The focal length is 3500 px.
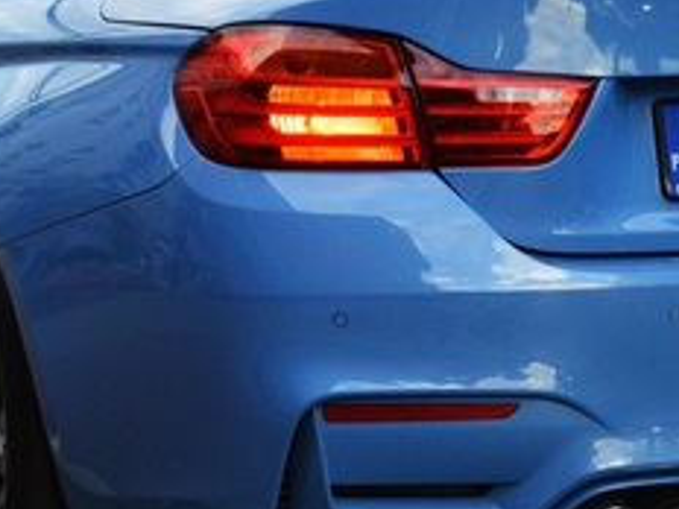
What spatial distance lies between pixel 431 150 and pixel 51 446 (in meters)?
0.84

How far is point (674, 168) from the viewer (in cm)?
489

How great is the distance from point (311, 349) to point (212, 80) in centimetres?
43

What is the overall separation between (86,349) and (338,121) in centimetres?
57

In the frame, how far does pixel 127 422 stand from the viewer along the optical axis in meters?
5.03

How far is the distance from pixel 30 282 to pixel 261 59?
0.64m

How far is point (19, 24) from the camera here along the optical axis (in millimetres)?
5612

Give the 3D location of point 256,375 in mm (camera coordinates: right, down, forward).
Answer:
(-113, 165, 4766)

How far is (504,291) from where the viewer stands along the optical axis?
15.6 feet

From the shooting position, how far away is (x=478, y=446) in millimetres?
4737

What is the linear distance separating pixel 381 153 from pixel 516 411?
0.40 metres

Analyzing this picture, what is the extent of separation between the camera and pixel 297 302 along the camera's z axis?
4.74m

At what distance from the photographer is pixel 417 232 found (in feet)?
15.6

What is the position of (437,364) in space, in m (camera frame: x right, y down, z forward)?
(0.13, 0.15, 4.73)

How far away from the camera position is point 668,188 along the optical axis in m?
4.88

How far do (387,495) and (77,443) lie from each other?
60 centimetres

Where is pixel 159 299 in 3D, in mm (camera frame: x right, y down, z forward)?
(-253, 64, 4929)

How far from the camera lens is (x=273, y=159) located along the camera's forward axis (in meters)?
4.82
